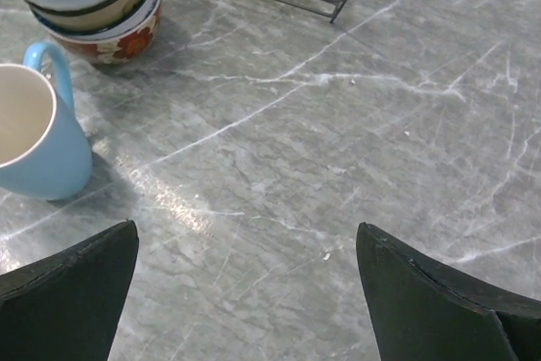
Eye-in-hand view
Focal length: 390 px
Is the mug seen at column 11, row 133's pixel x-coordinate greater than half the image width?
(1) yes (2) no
(2) no
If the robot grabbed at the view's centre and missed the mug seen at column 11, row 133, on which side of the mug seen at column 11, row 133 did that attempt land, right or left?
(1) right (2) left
(1) right
